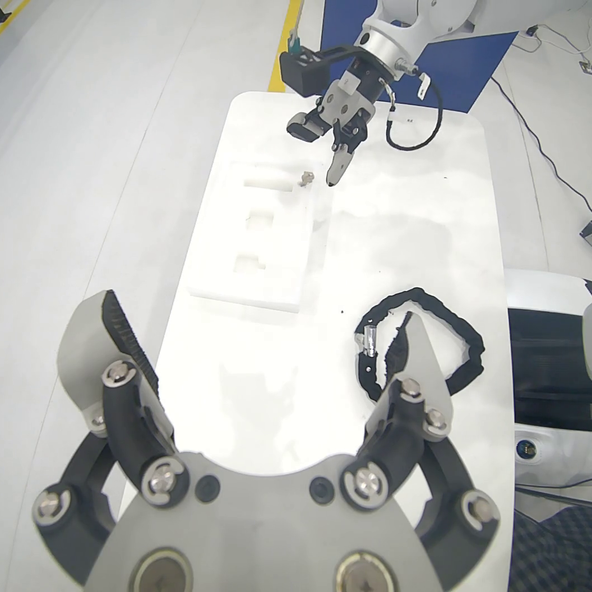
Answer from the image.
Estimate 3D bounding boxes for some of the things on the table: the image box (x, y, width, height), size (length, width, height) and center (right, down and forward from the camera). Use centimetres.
white foam tray: [188, 162, 138, 150], [31.7, 20.6, 4.2], [-7.0, -13.5, 50.6] cm

